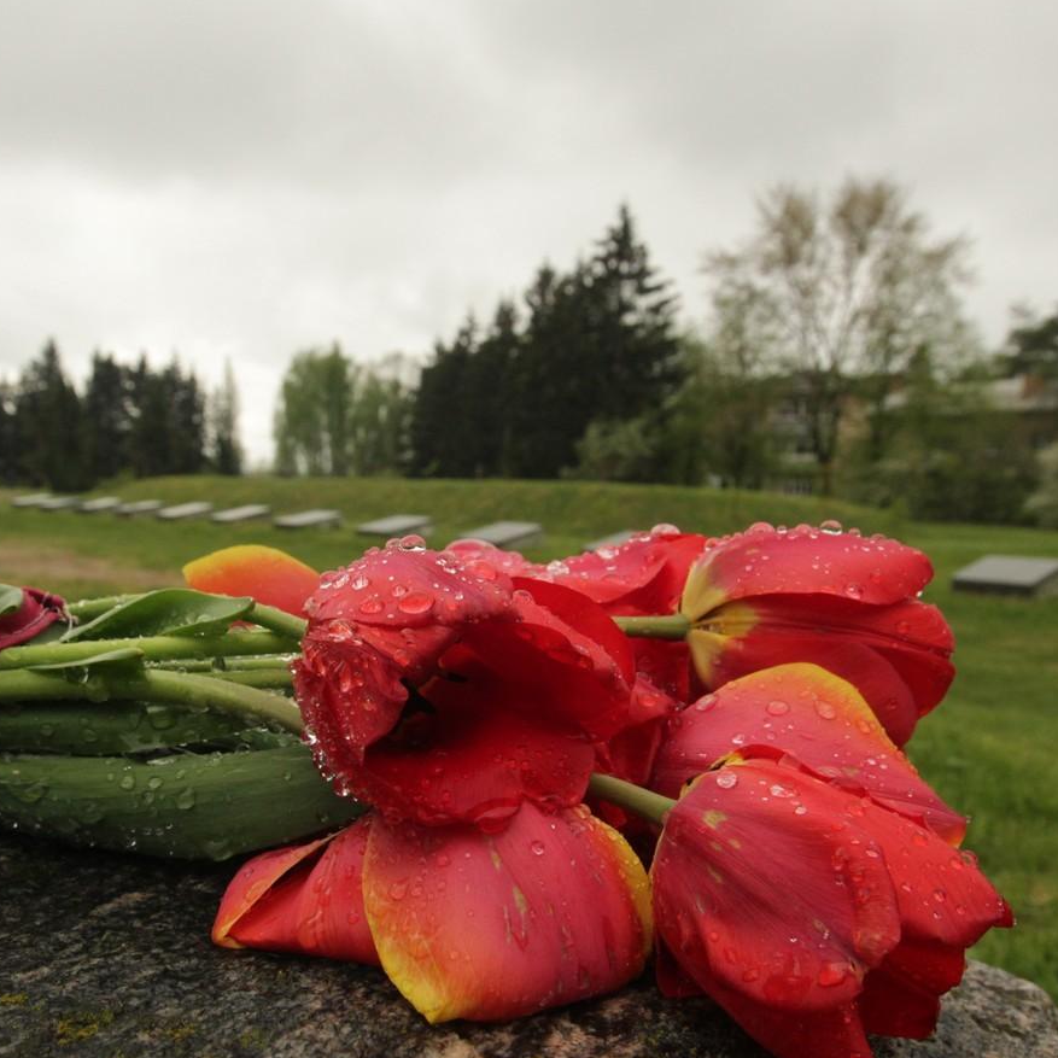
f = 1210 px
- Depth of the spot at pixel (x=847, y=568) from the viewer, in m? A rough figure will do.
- 0.28 m
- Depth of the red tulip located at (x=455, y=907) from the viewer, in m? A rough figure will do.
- 0.23 m
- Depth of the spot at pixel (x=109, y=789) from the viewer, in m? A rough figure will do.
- 0.29 m
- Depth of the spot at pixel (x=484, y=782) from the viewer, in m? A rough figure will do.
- 0.23 m
